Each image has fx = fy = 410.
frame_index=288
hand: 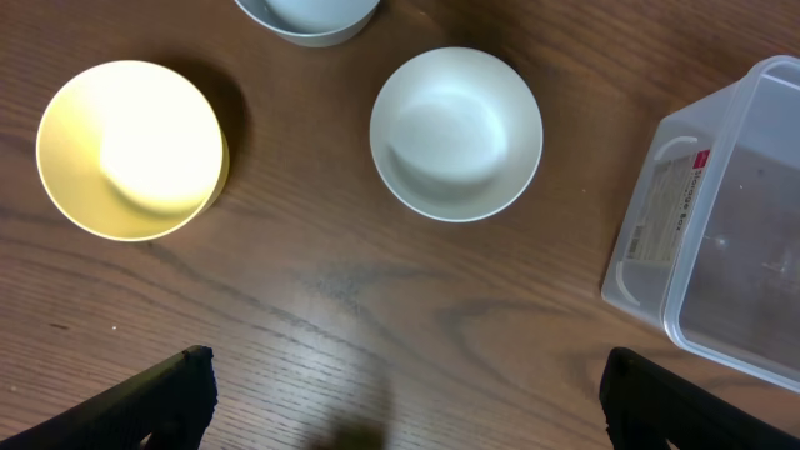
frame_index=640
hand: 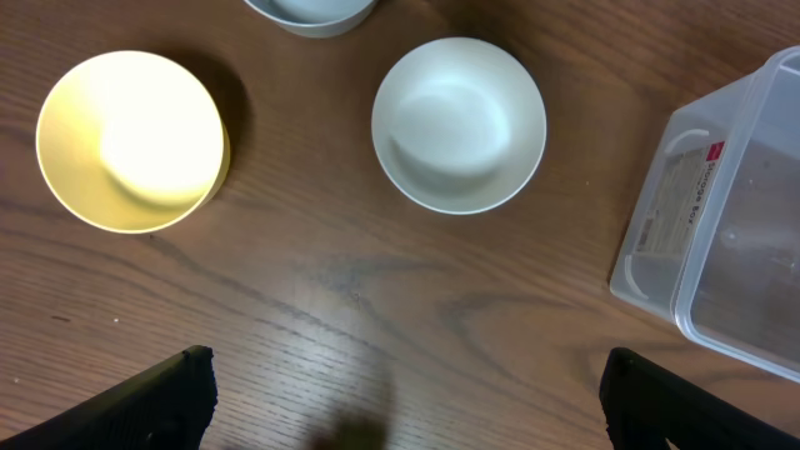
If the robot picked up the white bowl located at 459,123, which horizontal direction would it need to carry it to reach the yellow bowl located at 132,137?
left

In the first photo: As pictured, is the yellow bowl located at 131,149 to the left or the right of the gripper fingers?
left

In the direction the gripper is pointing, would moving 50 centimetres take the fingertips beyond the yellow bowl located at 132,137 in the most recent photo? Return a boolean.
true

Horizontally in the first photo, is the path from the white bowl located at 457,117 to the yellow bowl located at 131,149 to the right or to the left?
left

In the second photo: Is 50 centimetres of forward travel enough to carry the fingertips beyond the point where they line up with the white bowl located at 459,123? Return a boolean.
true

